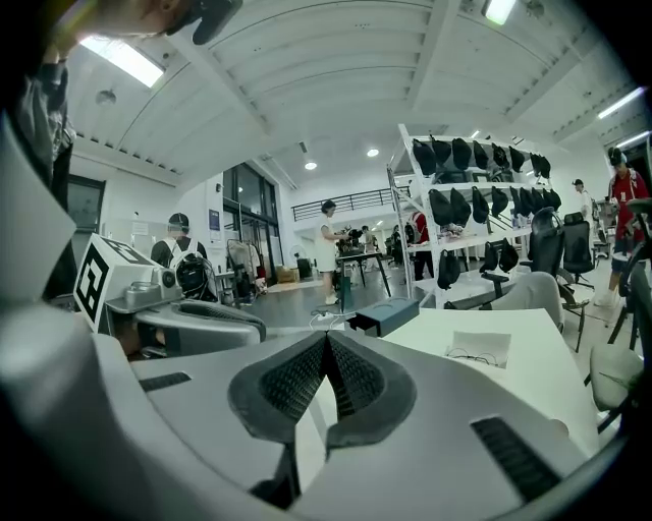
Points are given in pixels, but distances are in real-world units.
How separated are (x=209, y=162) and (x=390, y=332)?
9.412 feet

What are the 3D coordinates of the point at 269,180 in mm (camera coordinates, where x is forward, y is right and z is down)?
(6106, -2486, -3294)

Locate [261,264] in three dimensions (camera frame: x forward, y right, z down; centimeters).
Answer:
(412.1, -182.6, 22.2)

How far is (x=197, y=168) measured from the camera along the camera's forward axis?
70.27 inches

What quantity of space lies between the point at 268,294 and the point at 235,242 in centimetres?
163.8

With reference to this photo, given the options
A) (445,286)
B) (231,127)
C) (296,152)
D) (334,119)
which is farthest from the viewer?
(296,152)

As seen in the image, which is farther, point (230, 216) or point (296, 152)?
point (296, 152)

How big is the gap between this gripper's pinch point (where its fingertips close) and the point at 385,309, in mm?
566

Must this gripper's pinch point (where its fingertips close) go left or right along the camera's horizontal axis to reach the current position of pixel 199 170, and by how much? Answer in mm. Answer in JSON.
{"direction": "left", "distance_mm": 2000}

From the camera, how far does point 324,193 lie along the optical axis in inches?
251.61

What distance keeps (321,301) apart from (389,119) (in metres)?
3.110

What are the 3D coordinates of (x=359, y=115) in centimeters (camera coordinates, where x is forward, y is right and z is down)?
(159.8, 42.9, -186.3)

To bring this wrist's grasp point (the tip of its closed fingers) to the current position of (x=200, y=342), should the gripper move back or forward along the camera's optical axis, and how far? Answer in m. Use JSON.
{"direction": "back", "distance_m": 0.023}

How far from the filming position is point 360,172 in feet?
19.930

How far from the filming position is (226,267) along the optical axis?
3.204 meters

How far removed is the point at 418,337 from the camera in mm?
448

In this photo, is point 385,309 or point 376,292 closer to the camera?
point 385,309

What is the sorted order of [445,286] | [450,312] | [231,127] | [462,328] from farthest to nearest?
[231,127] → [445,286] → [450,312] → [462,328]

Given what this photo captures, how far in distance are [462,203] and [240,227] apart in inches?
192.43

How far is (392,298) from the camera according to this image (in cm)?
69.1

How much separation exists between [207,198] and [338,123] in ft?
9.912

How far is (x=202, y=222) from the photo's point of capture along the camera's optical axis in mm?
2651

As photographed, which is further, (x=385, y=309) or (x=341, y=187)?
(x=341, y=187)

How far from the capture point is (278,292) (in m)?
4.092

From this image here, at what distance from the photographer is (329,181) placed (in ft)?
20.738

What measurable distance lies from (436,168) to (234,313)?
55.73 inches

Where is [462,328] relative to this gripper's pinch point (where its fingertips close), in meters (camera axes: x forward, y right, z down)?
(0.305, 0.484, 0.202)
